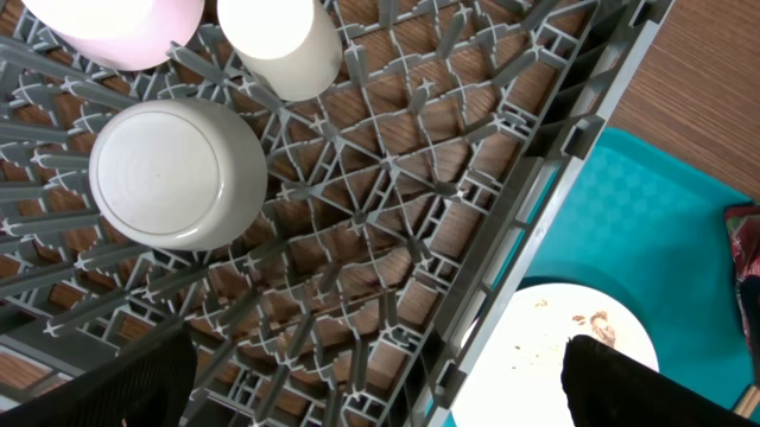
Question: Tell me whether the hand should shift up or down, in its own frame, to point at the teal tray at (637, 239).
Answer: down

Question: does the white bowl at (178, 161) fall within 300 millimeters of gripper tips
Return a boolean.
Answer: True

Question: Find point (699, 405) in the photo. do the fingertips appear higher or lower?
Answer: Higher

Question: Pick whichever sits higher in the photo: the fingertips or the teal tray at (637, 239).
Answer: The teal tray at (637, 239)

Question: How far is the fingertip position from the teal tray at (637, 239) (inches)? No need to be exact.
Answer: 14

